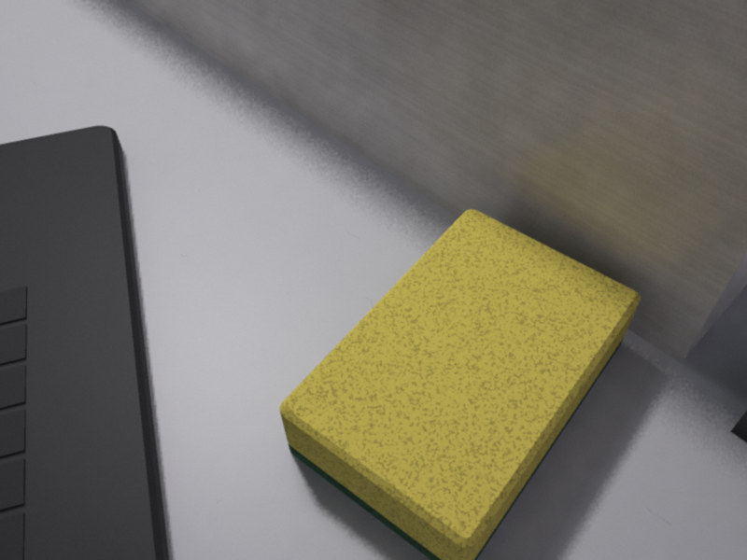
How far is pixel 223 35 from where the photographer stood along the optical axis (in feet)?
1.233

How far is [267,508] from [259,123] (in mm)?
200

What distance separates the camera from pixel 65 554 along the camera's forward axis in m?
0.217

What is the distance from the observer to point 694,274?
23.9 cm

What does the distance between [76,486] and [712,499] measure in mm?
208

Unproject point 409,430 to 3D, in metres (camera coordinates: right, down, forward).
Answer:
(0.011, 0.046, 0.219)

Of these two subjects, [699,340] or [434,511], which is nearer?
[434,511]

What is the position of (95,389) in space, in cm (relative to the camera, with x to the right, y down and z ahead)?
(-9.8, 3.9, 25.3)

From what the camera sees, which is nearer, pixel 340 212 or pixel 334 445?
pixel 334 445

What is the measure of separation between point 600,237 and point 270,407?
0.445 ft

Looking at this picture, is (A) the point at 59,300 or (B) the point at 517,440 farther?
(A) the point at 59,300

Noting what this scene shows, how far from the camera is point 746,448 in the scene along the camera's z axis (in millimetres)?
247

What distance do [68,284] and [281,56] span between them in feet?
0.487

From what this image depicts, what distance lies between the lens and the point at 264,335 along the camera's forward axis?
0.920 feet

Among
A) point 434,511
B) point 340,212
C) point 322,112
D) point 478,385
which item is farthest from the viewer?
point 322,112

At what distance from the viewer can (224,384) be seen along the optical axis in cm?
26.7

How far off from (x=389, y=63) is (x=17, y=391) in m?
0.188

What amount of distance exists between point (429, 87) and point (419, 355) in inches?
4.35

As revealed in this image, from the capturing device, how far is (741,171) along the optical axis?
20.4 cm

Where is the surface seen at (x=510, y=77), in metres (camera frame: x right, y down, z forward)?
(0.047, -0.070, 0.248)

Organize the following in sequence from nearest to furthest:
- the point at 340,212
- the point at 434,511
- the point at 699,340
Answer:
the point at 434,511 < the point at 699,340 < the point at 340,212

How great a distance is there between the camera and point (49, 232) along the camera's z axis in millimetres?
301

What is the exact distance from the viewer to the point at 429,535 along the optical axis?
209mm
